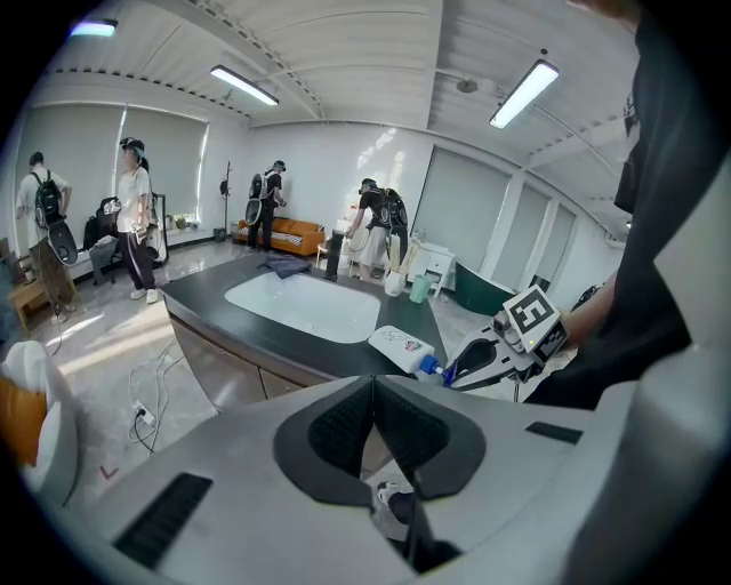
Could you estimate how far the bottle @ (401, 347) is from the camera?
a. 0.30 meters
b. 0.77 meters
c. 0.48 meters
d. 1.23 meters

a.

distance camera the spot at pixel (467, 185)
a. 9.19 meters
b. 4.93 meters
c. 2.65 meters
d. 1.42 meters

c.

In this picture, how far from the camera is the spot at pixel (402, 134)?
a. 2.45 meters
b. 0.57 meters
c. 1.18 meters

a.

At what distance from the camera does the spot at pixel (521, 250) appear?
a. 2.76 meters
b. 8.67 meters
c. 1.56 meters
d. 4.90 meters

a.

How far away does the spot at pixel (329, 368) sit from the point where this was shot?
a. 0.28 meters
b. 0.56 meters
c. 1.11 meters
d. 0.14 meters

a.

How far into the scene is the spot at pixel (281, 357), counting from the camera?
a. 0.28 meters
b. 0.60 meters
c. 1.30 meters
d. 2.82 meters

a.

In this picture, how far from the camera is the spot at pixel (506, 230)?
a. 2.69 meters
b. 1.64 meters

a.

